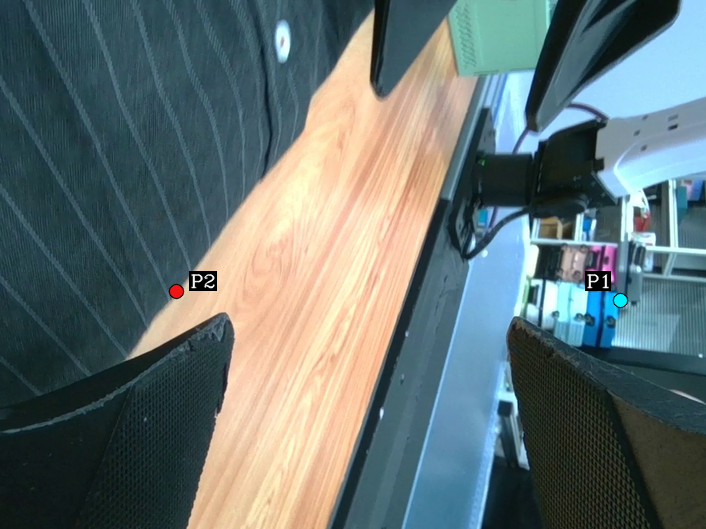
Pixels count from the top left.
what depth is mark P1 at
About 3.914 meters from the camera.
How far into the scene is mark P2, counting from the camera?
Somewhere near 0.179 meters.
